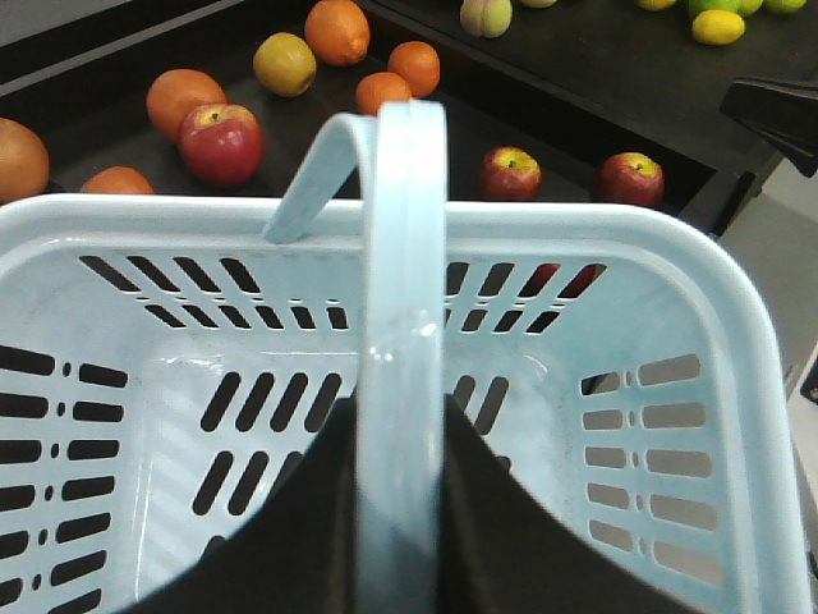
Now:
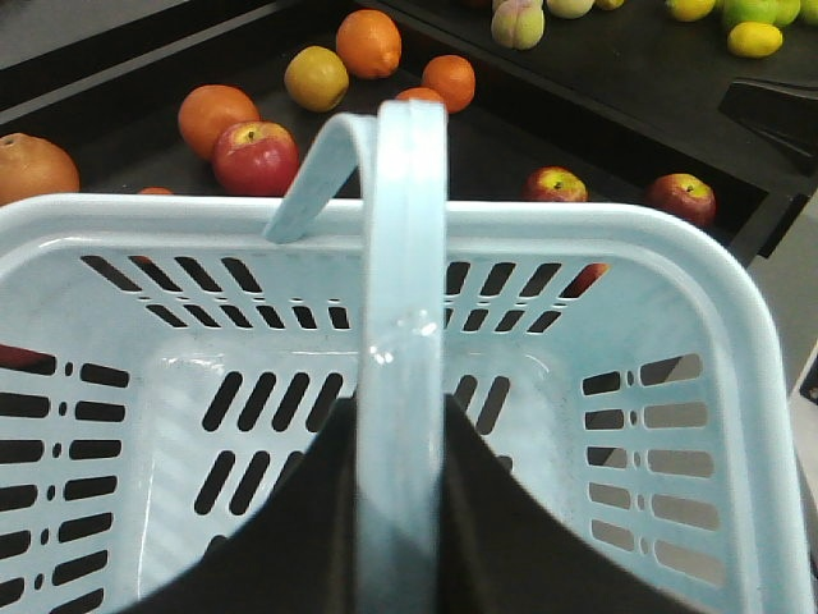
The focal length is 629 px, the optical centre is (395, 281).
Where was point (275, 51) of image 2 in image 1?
[246, 39]
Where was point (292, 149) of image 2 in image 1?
[256, 130]
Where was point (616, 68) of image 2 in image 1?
[581, 55]
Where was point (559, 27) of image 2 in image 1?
[527, 16]
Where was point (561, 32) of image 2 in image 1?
[530, 21]
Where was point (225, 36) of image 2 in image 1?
[195, 23]
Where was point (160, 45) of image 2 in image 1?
[132, 32]
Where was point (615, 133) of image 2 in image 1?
[573, 116]
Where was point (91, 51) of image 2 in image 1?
[63, 38]
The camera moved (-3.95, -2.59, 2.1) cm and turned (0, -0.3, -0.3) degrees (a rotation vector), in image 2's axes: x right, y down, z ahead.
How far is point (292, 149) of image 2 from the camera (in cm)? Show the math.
Match in image 1: (256, 130)
Lens distortion: small
Without the rotation = (256, 130) rotated by (0, 0.3, 0.3) degrees = (260, 129)
Disparity in x = 260 − 292 = -32 px
Pixels from centre = 260 − 395 = -135 px
Depth = (focal length × move right − pixels from centre × move ahead) / disparity = (629 × (-3.95) − (-135) × 2.1) / (-32) = (-2484.55 − (-283.5)) / (-32) = -2201.05 / (-32) = 68.8 cm
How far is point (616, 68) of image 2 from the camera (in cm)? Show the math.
Match in image 1: (581, 55)
Lens distortion: small
Without the rotation = (581, 55) rotated by (0, 0.3, 0.3) degrees = (586, 56)
Disparity in x = 586 − 616 = -30 px
Pixels from centre = 586 − 395 = 191 px
Depth = (focal length × move right − pixels from centre × move ahead) / disparity = (629 × (-3.95) − 191 × 2.1) / (-30) = (-2484.55 − 401.1) / (-30) = -2885.65 / (-30) = 96.2 cm
